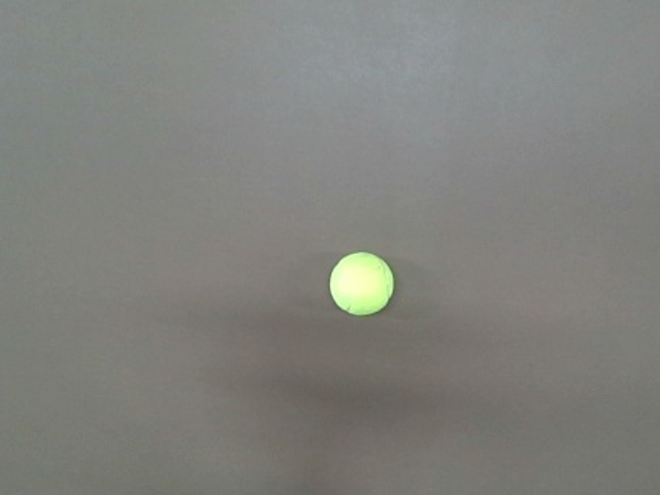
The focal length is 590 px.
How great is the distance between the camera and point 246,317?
668 millimetres

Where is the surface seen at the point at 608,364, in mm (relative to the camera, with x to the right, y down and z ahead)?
(309, 130, 629)

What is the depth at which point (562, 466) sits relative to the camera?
65.3cm

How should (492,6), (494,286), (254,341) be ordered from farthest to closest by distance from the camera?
1. (254,341)
2. (494,286)
3. (492,6)

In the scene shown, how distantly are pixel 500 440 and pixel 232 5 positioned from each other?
0.551 m

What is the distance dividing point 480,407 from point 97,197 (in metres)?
0.484

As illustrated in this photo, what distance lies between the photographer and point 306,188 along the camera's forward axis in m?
0.638

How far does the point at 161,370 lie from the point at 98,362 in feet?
0.243

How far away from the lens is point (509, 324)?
2.085 feet

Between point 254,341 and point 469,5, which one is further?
point 254,341

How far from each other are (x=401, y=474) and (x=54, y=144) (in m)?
0.534

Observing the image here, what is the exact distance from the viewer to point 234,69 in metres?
0.628

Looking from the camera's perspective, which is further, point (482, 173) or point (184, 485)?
point (184, 485)

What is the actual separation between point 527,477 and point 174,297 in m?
0.456

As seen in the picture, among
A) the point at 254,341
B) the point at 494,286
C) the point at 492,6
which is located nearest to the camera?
the point at 492,6

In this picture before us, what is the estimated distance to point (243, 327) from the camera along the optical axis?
0.671 m

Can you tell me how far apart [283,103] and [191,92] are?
0.317ft

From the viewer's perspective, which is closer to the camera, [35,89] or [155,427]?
[35,89]

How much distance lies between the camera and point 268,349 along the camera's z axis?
2.203 feet

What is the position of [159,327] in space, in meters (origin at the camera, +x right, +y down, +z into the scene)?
(-0.192, 0.092, 0.682)

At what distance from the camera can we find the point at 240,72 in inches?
24.69

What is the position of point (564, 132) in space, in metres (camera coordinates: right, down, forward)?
(0.241, -0.118, 0.598)

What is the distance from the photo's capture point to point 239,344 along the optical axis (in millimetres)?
674
